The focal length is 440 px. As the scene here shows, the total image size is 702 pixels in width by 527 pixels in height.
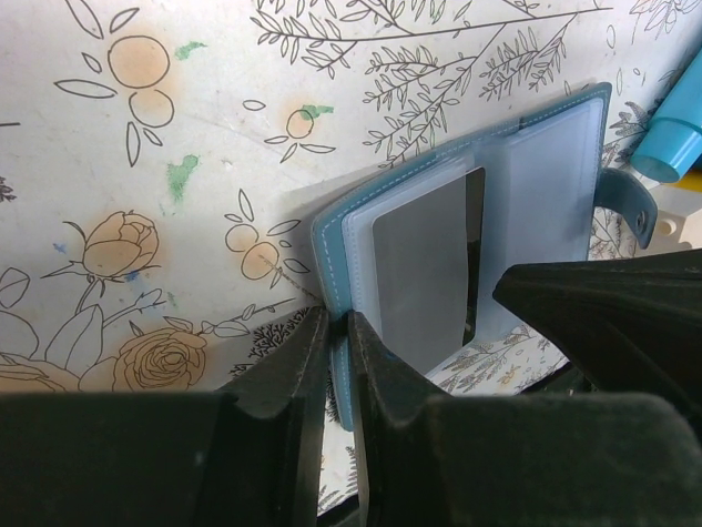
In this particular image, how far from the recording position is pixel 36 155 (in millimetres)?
92

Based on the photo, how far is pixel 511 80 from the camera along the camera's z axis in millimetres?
163

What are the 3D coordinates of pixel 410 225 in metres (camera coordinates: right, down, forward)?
(0.020, -0.013, 0.149)

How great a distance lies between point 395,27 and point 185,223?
0.08 m

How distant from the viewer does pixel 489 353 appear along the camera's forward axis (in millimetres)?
232

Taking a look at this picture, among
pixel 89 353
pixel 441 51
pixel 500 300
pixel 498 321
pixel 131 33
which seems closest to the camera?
pixel 131 33

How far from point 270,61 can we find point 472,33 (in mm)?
74

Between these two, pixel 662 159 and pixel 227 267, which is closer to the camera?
pixel 227 267

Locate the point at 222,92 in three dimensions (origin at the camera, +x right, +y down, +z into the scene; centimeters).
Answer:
(-3.2, -4.3, 10.8)

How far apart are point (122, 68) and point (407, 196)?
0.286 ft

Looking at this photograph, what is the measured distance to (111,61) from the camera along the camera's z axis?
0.305ft

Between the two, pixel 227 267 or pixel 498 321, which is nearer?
pixel 227 267

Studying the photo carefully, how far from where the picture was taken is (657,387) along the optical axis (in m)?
0.14

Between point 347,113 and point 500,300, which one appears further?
point 500,300

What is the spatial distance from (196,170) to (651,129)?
229 millimetres

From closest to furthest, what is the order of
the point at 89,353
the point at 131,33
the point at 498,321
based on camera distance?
the point at 131,33 < the point at 89,353 < the point at 498,321

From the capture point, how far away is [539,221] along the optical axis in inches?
7.28

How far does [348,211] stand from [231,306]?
47 millimetres

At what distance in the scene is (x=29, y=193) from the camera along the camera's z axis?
94mm

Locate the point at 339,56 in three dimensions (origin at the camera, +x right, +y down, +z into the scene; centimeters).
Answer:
(-0.3, -5.8, 12.2)

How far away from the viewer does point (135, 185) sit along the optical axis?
0.10 meters

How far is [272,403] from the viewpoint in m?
0.07

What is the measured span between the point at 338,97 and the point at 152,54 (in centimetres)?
5.1
